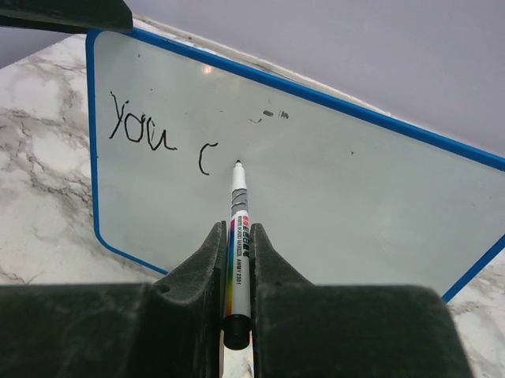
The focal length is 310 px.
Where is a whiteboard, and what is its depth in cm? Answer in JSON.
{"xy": [364, 197], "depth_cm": 20.4}
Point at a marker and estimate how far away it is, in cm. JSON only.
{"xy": [237, 307], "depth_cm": 9.5}
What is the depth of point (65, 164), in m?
0.382
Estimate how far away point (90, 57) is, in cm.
20.6
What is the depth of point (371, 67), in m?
0.544
